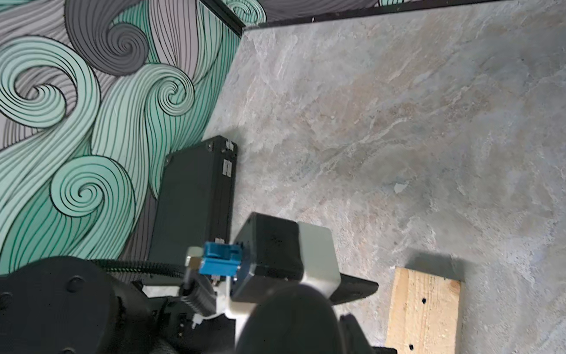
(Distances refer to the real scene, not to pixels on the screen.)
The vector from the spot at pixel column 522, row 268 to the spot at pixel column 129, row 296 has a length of 40.8 cm.
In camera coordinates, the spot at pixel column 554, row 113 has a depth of 35.6 cm.
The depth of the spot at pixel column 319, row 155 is 55.8 cm.
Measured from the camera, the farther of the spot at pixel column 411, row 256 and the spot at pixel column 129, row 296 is the spot at pixel column 411, row 256.
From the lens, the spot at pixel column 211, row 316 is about 19.8 cm away.
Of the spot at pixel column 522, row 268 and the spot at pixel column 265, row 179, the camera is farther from the spot at pixel column 265, row 179.
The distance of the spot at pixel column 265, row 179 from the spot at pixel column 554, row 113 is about 47.5 cm.
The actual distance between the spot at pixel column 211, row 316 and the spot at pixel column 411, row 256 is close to 31.5 cm.
